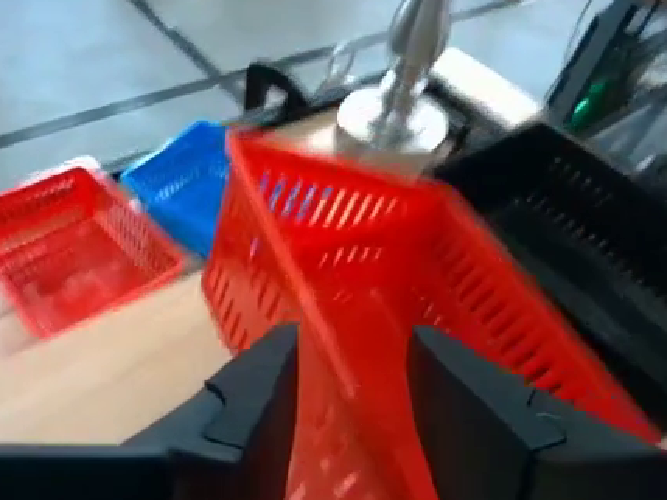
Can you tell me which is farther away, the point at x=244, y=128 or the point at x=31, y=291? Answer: The point at x=244, y=128
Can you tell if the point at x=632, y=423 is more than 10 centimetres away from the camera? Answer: Yes
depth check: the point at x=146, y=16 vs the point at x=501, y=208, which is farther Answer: The point at x=146, y=16
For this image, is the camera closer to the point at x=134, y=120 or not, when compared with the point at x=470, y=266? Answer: No
